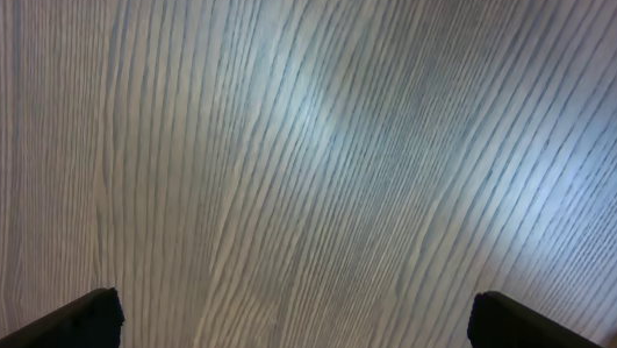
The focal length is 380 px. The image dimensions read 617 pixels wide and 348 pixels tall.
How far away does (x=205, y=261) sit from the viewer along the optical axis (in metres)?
0.356

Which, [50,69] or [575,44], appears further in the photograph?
[50,69]

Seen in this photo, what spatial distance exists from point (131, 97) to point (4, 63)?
0.118 metres

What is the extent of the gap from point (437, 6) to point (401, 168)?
118 mm

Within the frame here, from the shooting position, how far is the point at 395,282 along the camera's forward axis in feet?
1.107

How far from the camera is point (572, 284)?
1.041ft

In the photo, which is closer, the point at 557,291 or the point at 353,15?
the point at 353,15

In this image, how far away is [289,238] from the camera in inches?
13.17

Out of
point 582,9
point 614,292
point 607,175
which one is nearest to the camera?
point 582,9

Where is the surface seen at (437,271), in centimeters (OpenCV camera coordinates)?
(11.1, 8.4, 32.9)

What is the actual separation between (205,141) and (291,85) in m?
0.087

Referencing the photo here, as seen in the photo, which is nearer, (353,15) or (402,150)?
(353,15)

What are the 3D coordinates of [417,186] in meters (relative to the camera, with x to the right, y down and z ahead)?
(0.087, 0.010, 0.304)

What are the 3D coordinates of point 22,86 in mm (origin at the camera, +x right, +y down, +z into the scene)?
(-248, -76, 315)

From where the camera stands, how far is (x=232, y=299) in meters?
0.367

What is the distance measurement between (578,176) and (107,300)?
0.319 m

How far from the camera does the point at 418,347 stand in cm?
35.9

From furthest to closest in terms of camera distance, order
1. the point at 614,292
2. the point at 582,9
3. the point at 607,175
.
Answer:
the point at 614,292 → the point at 607,175 → the point at 582,9

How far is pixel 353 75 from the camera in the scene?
279 millimetres

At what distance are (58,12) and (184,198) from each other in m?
0.179

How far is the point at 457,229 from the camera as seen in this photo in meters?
0.312

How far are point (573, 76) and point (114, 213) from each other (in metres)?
0.389

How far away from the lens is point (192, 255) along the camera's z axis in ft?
1.164
